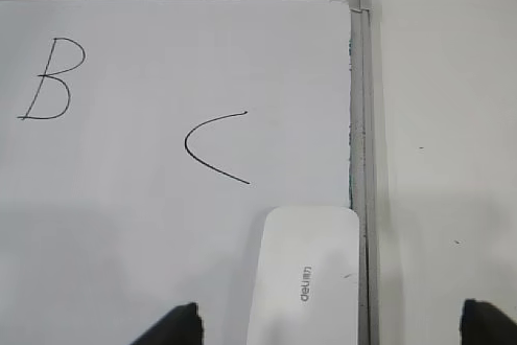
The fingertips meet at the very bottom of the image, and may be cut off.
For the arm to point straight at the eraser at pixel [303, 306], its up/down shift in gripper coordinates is 89 mm down.
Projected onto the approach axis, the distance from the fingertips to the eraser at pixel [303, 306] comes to 149 mm.
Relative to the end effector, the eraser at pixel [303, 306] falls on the left.
